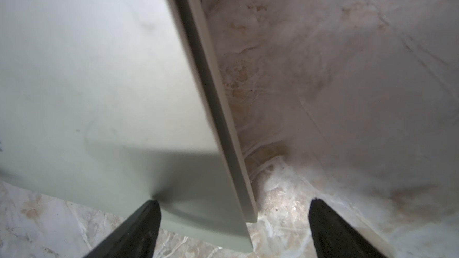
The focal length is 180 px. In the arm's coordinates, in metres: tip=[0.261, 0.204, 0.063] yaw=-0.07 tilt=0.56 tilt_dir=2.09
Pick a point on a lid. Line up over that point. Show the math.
Lid: pixel (84, 61)
Going straight down, the gripper lands at: (257, 174)
Error right in the image ~ -0.027 m
Error up in the image ~ 0.063 m
Image right, in the arm's axes = (cos(yaw), sin(yaw)) = (cos(-0.07), sin(-0.07)) = (0.998, -0.070)
Image up, in the arm's axes = (-sin(yaw), cos(yaw)) = (0.070, 0.998)
Move = error right * image right + error up * image up = -0.027 * (0.998, -0.070) + 0.063 * (0.070, 0.998) = (-0.023, 0.065) m
Goal = tip + move = (0.261, 0.204) + (-0.023, 0.065) = (0.238, 0.269) m
Length of the move = sqrt((-0.023)**2 + 0.065**2) = 0.069 m
Lined up to begin with (within 0.02 m)? 0.069 >= 0.02, so no
